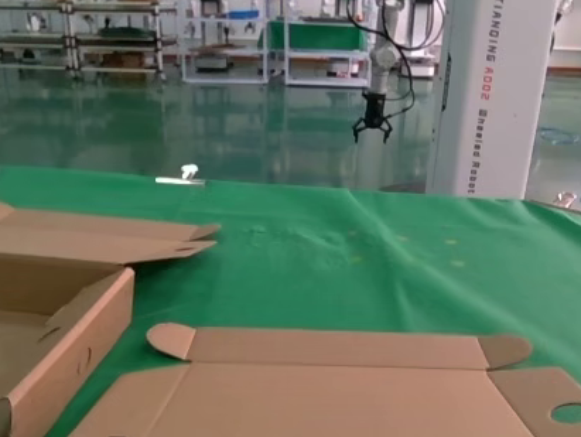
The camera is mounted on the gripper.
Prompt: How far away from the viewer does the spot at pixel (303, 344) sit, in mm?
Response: About 444mm from the camera.

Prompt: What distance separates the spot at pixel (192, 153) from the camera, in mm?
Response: 3437mm.

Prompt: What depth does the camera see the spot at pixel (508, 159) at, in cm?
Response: Roughly 156.3cm.

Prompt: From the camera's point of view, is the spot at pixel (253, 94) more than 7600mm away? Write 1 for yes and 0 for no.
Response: 0

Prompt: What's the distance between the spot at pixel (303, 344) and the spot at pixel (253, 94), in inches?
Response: Best guess: 184.0in.

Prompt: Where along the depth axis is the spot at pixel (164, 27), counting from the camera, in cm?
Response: About 565.8cm.

